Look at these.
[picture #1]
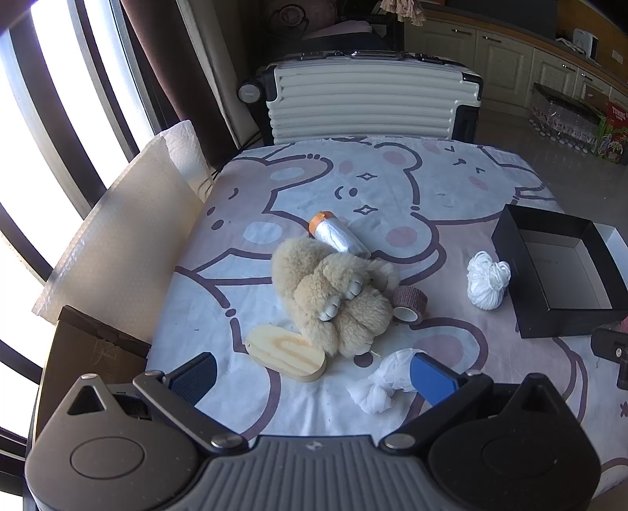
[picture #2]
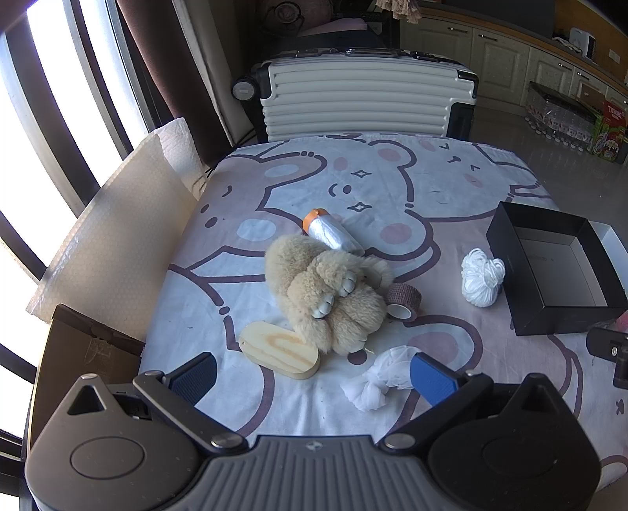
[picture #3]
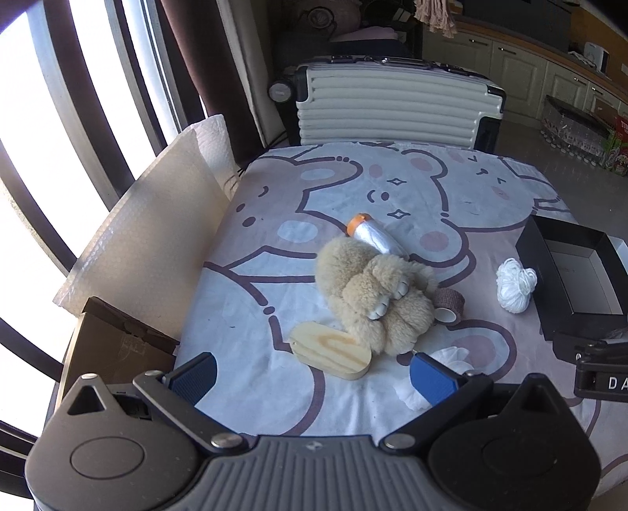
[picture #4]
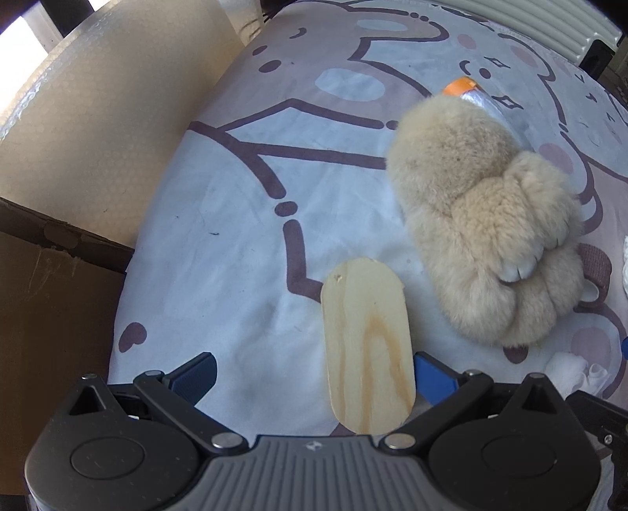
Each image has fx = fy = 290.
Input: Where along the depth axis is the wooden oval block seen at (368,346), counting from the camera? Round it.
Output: approximately 14cm
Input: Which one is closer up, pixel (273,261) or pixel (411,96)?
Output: pixel (273,261)
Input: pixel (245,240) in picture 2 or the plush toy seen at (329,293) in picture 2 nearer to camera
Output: the plush toy seen at (329,293) in picture 2
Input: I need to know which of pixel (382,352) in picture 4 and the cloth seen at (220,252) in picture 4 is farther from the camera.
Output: the cloth seen at (220,252) in picture 4
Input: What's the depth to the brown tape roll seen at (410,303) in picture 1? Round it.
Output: approximately 30cm
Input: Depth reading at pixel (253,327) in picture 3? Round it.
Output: approximately 36cm
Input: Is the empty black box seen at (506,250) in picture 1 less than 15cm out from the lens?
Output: nope
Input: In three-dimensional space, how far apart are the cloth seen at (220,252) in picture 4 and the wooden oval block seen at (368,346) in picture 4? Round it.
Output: approximately 12cm
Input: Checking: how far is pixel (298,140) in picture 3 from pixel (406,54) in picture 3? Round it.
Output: approximately 40cm
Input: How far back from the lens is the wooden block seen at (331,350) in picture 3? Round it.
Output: approximately 31cm
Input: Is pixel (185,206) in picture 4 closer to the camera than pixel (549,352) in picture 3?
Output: yep
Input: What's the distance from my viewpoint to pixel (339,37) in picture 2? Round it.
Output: approximately 56cm
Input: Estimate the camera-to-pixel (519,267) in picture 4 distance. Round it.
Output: approximately 11cm
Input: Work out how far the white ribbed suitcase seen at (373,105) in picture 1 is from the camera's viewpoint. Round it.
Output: approximately 53cm
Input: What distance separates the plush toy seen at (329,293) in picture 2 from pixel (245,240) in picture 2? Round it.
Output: approximately 20cm
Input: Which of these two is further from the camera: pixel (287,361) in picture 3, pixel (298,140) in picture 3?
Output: pixel (298,140) in picture 3
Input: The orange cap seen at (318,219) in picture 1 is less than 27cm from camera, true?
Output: nope
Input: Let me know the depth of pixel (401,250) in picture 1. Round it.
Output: approximately 40cm
